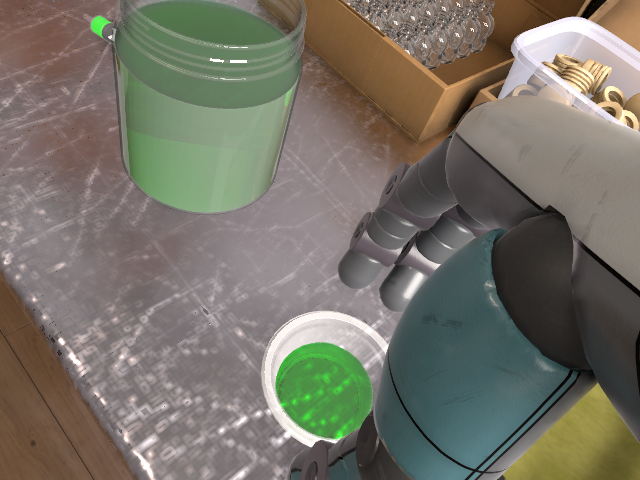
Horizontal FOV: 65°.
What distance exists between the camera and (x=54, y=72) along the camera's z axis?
1.100 ft

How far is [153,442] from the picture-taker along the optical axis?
21.7 centimetres

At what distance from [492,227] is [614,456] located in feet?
0.622

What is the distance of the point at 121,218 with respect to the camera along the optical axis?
0.919 ft

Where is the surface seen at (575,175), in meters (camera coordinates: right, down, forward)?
(0.047, -0.012, 0.093)

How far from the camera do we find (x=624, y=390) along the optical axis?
7.6cm

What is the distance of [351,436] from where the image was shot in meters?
0.141

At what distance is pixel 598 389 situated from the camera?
28.3 centimetres

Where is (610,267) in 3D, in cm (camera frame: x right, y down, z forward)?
(4.5, 0.4, 7.8)

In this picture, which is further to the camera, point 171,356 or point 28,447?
point 28,447

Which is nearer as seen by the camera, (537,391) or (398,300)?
(537,391)

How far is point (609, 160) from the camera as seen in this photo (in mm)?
89

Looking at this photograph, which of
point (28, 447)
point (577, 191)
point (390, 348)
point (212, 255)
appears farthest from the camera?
point (28, 447)

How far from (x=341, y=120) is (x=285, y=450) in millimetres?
240

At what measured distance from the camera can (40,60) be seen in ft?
1.111

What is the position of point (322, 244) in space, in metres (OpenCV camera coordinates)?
(0.002, 0.003, 0.304)

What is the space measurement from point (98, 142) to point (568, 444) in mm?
312

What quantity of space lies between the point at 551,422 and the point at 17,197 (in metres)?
0.277

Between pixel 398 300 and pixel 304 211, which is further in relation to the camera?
pixel 304 211

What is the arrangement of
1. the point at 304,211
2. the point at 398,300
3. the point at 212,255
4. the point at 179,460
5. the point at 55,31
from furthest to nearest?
1. the point at 55,31
2. the point at 304,211
3. the point at 212,255
4. the point at 398,300
5. the point at 179,460

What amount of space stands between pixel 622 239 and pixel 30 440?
1.012 meters

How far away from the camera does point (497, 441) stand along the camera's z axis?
100mm
